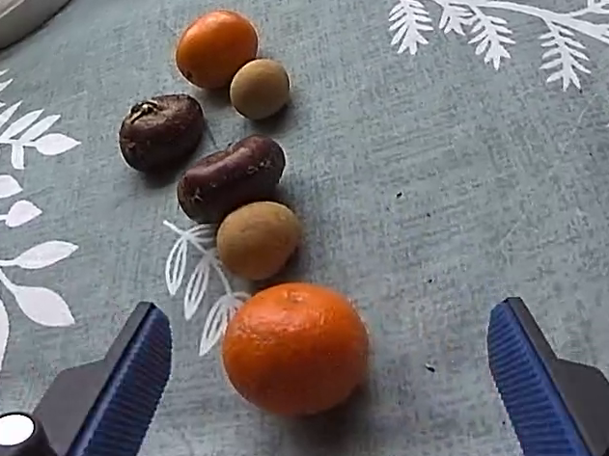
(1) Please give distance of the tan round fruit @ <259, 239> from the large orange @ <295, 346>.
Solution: 5.2 centimetres
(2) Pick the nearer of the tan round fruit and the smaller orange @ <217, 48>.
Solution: The tan round fruit
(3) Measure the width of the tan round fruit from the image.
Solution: 2.6 centimetres
